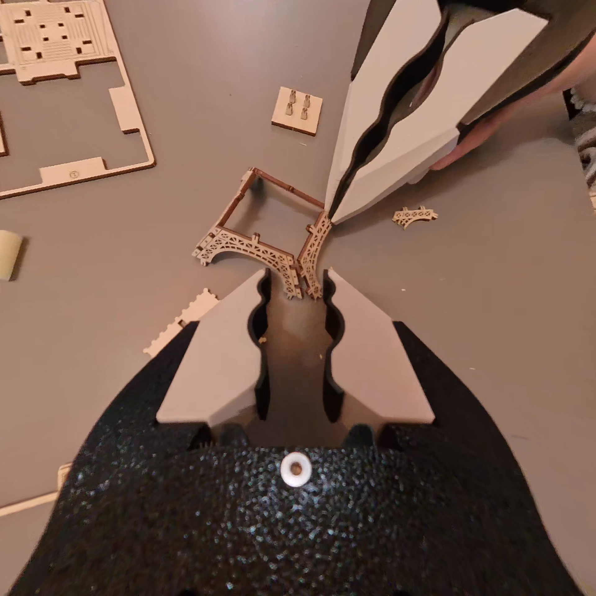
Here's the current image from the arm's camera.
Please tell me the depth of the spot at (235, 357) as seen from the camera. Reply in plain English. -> The spot at (235, 357) sits 3.1 in from the camera.
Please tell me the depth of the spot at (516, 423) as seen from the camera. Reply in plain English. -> The spot at (516, 423) sits 6.1 in from the camera.
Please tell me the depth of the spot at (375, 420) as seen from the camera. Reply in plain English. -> The spot at (375, 420) sits 2.5 in from the camera.
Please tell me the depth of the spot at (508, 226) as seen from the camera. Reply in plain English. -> The spot at (508, 226) sits 7.4 in from the camera.
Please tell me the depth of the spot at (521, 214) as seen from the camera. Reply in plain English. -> The spot at (521, 214) sits 7.5 in from the camera.
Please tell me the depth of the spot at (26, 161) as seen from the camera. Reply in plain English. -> The spot at (26, 161) sits 5.8 in from the camera.
